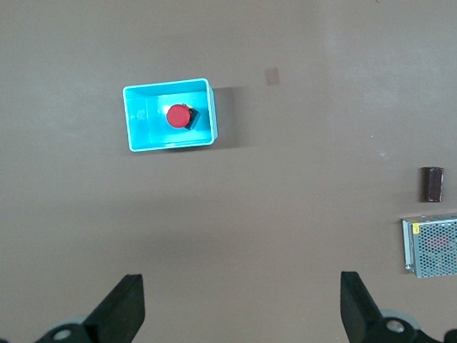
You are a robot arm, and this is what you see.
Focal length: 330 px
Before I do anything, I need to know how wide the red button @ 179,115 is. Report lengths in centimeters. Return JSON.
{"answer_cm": 3.9}

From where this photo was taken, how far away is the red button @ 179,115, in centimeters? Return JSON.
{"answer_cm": 53.4}

